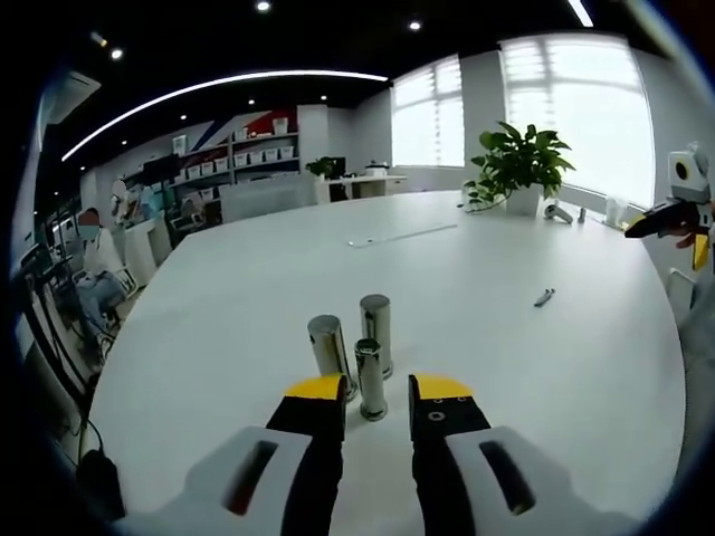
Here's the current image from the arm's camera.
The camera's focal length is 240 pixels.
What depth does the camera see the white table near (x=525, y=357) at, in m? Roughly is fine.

0.17m, roughly.

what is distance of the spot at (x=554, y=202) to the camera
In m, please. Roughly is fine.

Depth: 1.10m.

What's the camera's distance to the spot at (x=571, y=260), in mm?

Its depth is about 357mm.

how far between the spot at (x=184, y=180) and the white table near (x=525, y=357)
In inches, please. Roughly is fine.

I'd say 223in.

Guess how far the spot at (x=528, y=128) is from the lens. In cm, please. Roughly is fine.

I'd say 63cm.

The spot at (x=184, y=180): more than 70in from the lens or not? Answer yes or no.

Yes.

